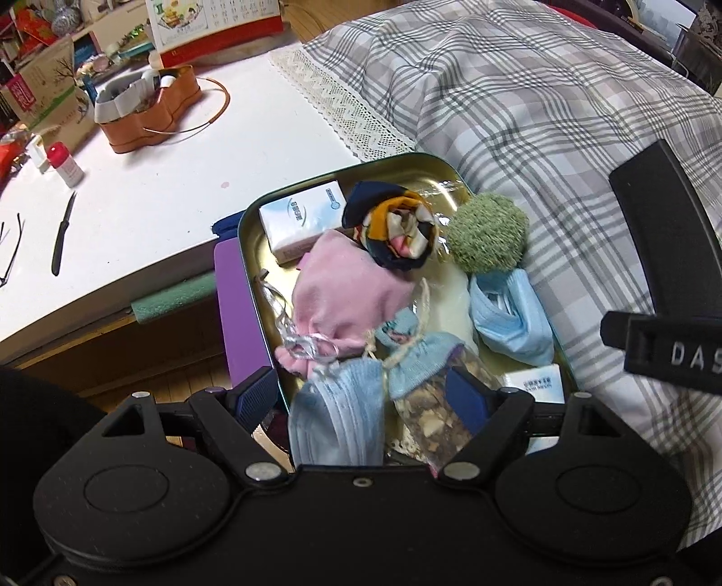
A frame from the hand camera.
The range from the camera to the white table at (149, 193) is 34.9 centimeters.
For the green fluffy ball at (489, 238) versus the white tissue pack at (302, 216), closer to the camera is the green fluffy ball.
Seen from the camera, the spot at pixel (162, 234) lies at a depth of 32.1 centimeters.
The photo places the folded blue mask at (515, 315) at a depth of 22.3 centimeters.
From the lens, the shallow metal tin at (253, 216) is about 27.2 centimeters away.
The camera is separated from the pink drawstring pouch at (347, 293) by 21.5 centimeters.
